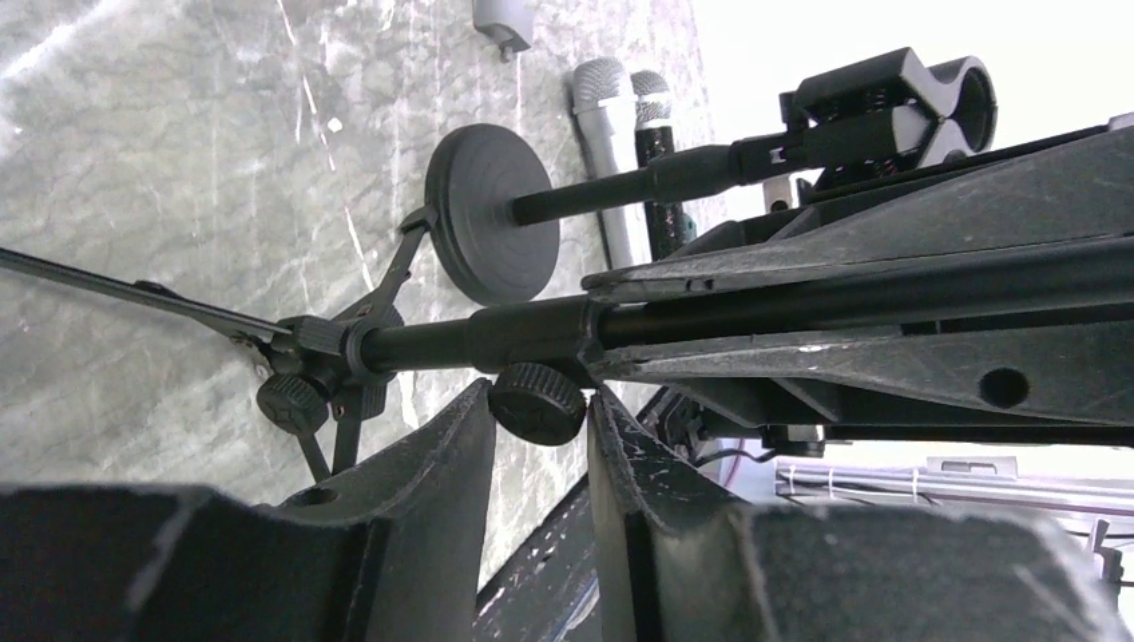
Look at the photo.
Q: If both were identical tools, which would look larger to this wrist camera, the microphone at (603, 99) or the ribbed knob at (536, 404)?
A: the ribbed knob
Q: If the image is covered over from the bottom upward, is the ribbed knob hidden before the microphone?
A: yes
